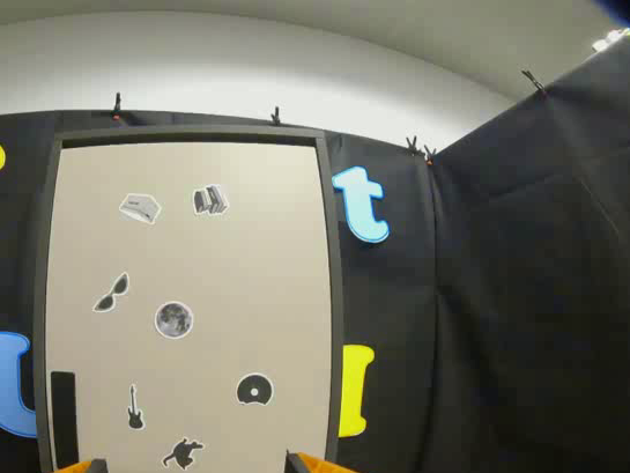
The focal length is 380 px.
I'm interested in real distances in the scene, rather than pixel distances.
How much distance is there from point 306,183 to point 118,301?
302 mm

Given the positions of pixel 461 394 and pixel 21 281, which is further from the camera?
pixel 461 394

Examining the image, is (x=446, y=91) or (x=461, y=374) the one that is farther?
(x=446, y=91)

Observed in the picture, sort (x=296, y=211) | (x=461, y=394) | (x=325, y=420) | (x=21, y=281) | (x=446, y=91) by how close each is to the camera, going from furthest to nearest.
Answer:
1. (x=446, y=91)
2. (x=461, y=394)
3. (x=21, y=281)
4. (x=296, y=211)
5. (x=325, y=420)

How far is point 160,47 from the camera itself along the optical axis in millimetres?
1235

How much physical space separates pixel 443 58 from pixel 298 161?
80.96 inches

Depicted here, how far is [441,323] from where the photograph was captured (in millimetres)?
1000

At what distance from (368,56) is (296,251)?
1681 millimetres

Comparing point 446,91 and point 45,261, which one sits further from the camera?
point 446,91

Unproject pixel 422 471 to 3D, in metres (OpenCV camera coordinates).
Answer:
(0.381, 0.712, 0.851)

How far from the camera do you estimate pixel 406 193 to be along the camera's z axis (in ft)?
4.094

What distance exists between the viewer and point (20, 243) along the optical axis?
688mm

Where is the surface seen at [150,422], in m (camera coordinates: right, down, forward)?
(-0.179, 0.247, 0.350)

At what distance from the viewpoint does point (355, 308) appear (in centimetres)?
112.6

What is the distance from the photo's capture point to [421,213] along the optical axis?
119.3 cm

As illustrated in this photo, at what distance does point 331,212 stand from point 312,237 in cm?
4.8

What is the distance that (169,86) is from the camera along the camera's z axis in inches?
46.37

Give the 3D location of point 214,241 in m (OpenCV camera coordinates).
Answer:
(-0.123, 0.006, 0.444)

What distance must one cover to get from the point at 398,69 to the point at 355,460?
1.960 m

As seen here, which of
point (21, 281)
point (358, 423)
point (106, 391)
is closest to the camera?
point (106, 391)

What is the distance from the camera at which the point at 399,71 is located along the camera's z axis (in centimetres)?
176.2

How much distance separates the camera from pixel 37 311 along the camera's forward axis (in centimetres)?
34.7

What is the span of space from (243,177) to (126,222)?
0.550 ft
